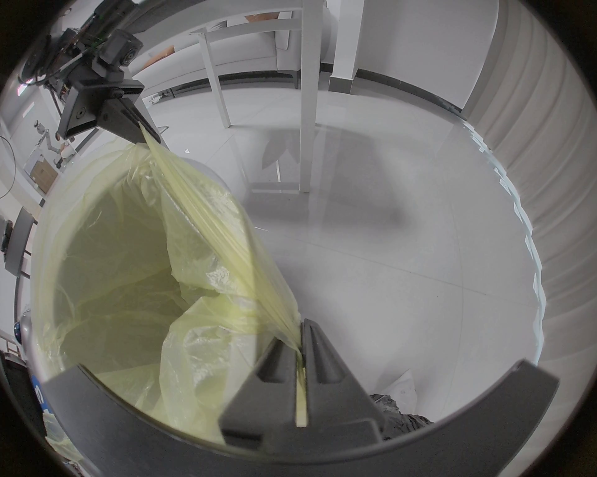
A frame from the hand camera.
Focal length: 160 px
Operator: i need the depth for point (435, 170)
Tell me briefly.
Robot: 45.9 cm.
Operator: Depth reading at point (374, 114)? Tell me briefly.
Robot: That's 63.1 cm.
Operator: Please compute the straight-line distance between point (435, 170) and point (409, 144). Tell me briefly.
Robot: ~16.0 cm
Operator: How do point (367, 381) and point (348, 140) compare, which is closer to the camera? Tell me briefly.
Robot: The nearer one is point (367, 381).
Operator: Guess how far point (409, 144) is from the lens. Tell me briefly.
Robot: 52.4 cm from the camera.
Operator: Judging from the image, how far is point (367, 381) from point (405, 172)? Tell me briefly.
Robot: About 56.9 cm apart.
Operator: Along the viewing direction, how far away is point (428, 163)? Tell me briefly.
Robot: Roughly 47.3 cm from the viewpoint.
